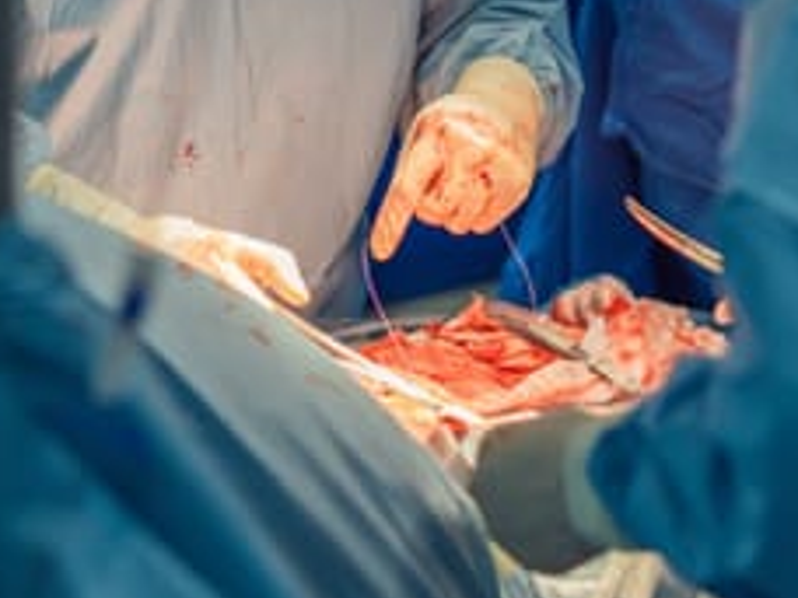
**Question:** farther from camera: the spot at pixel (712, 508) or the spot at pixel (337, 5)?
**Answer:** the spot at pixel (337, 5)

**Question:** The latex glove near (183, 239) — depth? Answer in m.
**Answer:** 2.5 metres

**Question:** Which has more distance from the camera: the spot at pixel (460, 571) or the spot at pixel (148, 64)?
**Answer:** the spot at pixel (148, 64)

